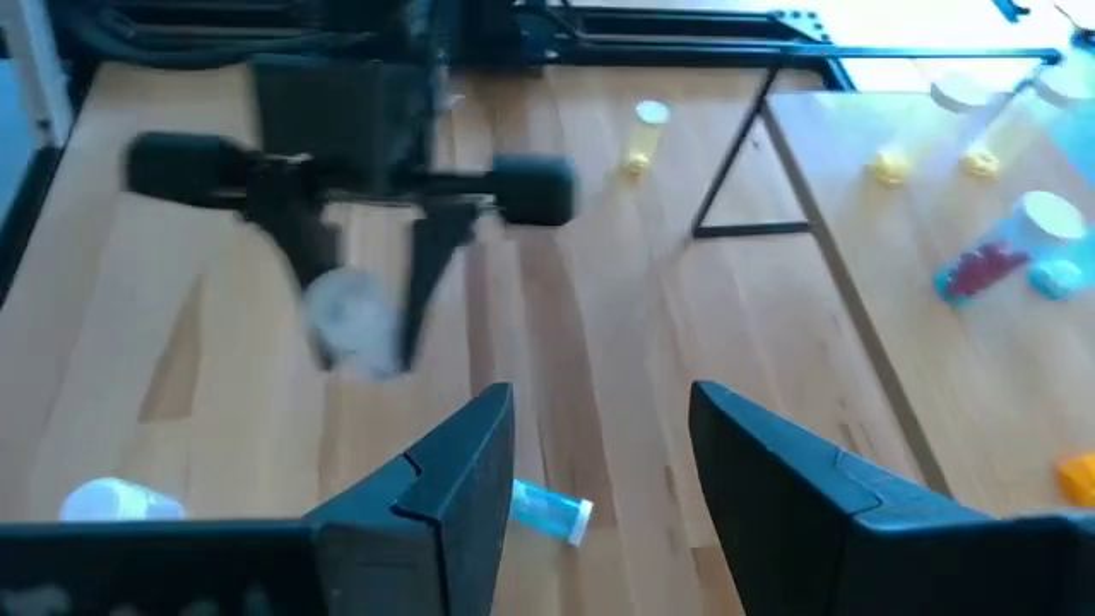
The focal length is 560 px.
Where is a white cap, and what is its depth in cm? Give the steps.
Pixel: (960, 94)
Opposite edges: (939, 79), (977, 106)
Apparent size = sqrt((977 - 939)^2 + (106 - 79)^2) = 47 px
Physical size: about 2.3 cm
Distance from the camera = focal length * physical size / apparent size = 560 * 2.3 / 47 = 27.4 cm
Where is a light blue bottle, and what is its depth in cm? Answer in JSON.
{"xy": [1063, 272], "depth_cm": 28.9}
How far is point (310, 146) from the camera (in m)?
0.22
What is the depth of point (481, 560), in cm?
7.7
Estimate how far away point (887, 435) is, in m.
0.41
